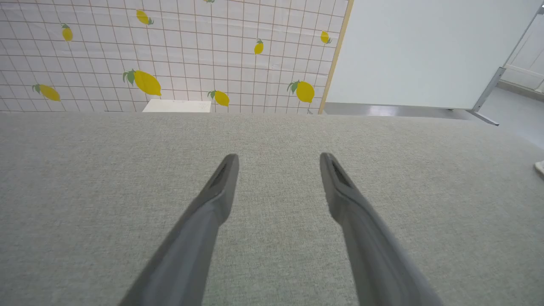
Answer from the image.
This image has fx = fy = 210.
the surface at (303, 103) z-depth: 882 millimetres
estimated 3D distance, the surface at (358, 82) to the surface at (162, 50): 887 millimetres
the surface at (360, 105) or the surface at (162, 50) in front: the surface at (162, 50)
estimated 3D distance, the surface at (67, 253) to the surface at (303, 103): 839 millimetres
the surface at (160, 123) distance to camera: 280 millimetres
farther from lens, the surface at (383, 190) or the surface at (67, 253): the surface at (383, 190)
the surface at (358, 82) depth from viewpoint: 1051 millimetres
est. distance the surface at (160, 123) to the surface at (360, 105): 1104 millimetres
